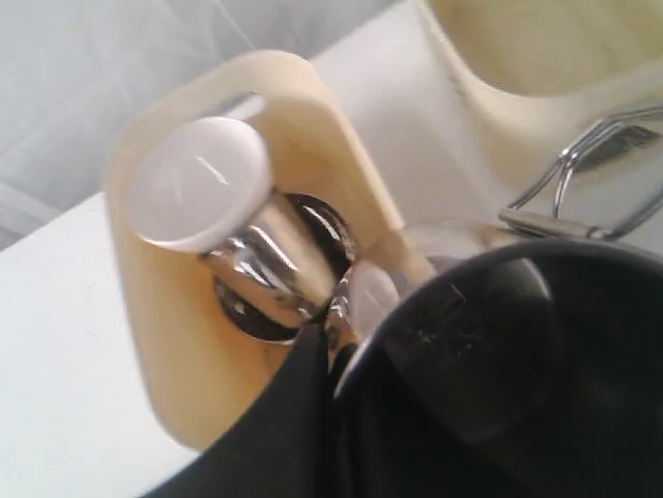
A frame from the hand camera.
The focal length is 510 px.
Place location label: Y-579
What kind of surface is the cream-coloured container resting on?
A plain white surface
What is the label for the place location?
The place location is labelled Y-579.
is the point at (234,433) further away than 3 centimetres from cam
Yes
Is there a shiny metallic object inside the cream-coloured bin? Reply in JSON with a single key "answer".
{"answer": "yes"}
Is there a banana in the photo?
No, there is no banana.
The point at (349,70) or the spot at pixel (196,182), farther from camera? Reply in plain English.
The point at (349,70) is the farther one.
